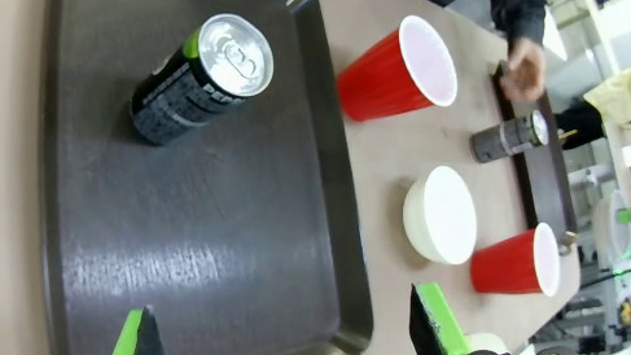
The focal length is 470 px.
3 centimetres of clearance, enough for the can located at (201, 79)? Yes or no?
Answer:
no
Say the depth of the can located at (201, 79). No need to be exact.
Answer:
The depth at the can located at (201, 79) is 27 centimetres.
